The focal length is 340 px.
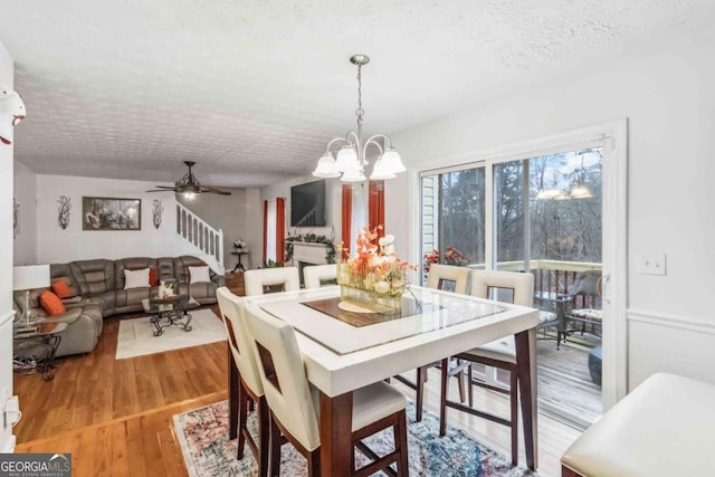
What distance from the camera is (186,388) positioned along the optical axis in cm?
304

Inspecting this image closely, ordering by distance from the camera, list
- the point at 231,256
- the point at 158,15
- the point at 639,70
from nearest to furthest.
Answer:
the point at 158,15 → the point at 639,70 → the point at 231,256

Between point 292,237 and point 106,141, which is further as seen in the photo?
point 292,237

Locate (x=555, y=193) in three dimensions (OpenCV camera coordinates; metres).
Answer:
(1.50, -0.34, 2.55)

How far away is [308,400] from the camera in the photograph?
1282 mm

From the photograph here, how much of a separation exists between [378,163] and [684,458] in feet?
5.81

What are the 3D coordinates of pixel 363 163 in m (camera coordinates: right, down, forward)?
(0.04, -0.47, 2.13)

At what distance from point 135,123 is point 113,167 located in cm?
284

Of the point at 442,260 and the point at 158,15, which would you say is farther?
the point at 442,260

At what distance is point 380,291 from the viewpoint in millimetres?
1897

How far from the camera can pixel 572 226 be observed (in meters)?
2.45

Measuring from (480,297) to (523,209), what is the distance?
871 millimetres

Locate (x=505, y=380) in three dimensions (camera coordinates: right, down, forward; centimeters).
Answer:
(130, 124, 295)

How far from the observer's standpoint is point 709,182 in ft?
5.90

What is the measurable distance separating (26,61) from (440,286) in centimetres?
316

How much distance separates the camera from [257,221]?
955cm

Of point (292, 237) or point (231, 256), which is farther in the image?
point (231, 256)

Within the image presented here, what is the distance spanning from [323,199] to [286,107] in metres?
2.98

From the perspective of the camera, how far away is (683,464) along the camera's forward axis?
1068mm

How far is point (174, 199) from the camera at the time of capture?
24.1 feet

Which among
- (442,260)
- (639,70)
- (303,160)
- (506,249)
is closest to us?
(639,70)

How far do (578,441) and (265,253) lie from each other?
8066 mm

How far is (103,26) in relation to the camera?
1.72 meters
